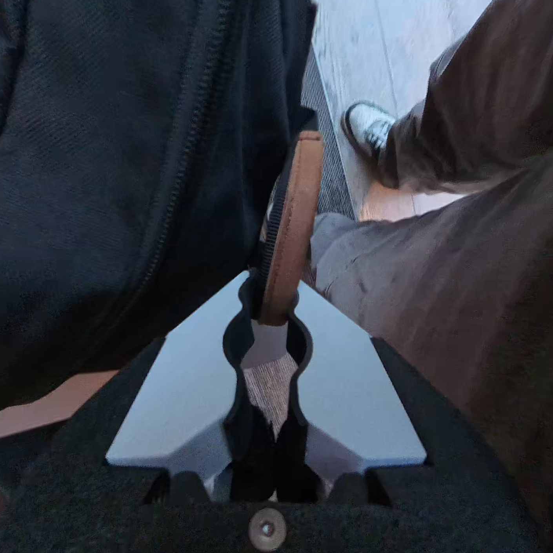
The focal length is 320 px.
Input: Depth reading at the point at (13, 13)? Tell me briefly.
Output: Roughly 9 cm from the viewpoint.
Input: Depth reading at the point at (341, 89)? Tell me briefly.
Output: Roughly 90 cm from the viewpoint.
Input: Depth reading at the point at (324, 172)? Tell me briefly.
Output: Roughly 94 cm from the viewpoint.
Input: Depth reading at the point at (473, 163)? Tell me briefly.
Output: Roughly 38 cm from the viewpoint.
Input: Depth reading at the point at (353, 43)? Tell me briefly.
Output: Roughly 88 cm from the viewpoint.
Input: Depth reading at the point at (346, 319)? Tell me briefly.
Output: Roughly 10 cm from the viewpoint.
Input: Depth reading at the point at (463, 141)? Tell me briefly.
Output: About 37 cm from the camera.
